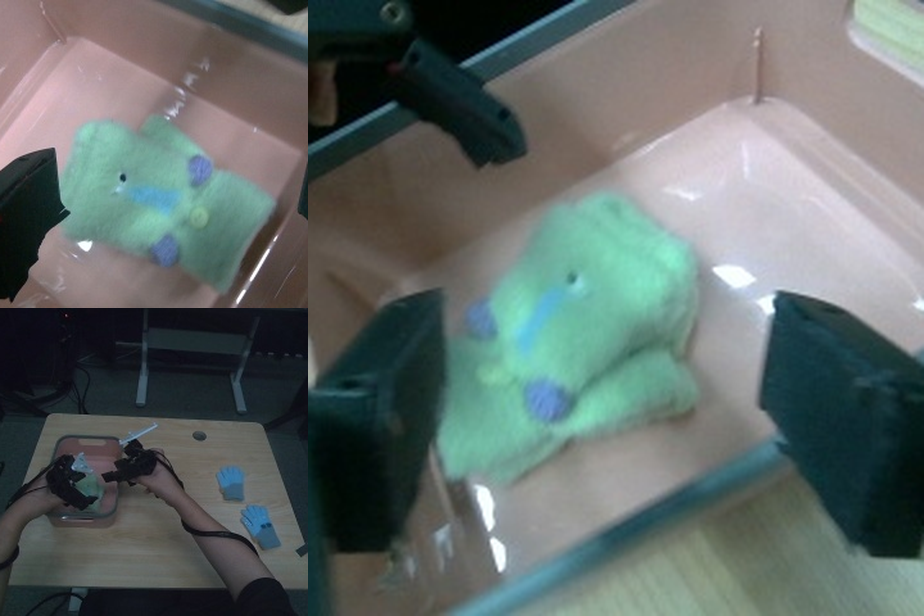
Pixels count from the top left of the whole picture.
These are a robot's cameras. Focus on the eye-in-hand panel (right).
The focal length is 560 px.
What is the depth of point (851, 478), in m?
0.074
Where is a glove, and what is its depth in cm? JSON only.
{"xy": [586, 334], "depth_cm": 19.3}
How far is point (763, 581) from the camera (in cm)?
18.6
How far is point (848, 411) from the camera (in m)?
0.074
